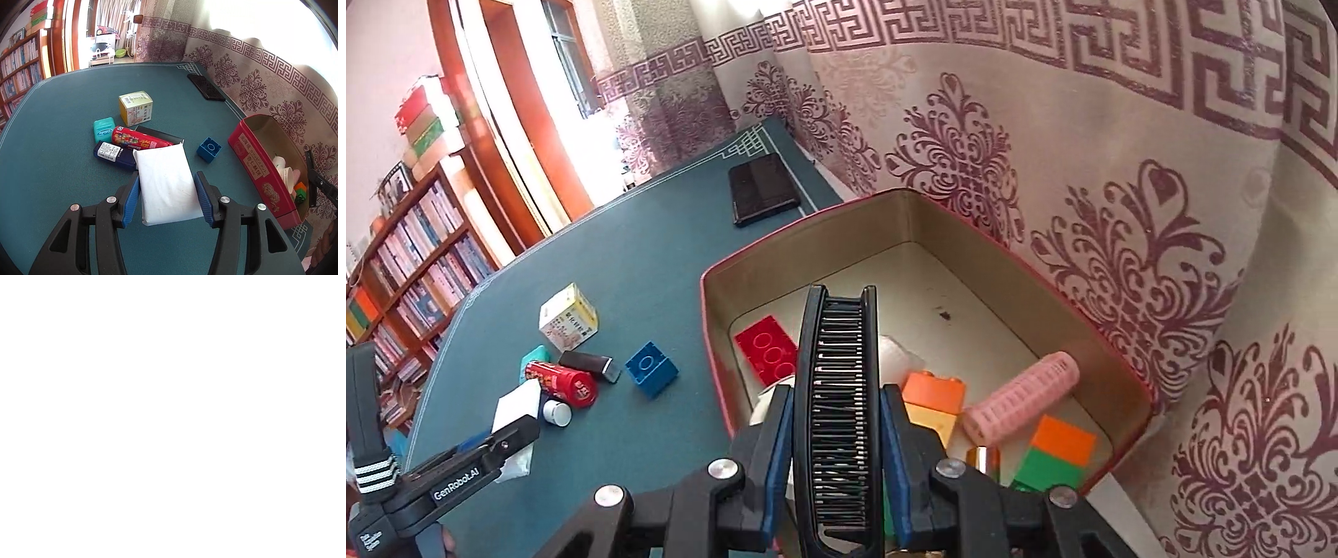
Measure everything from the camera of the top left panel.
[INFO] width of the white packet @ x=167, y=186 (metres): 0.047
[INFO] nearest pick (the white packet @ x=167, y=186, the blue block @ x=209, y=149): white packet
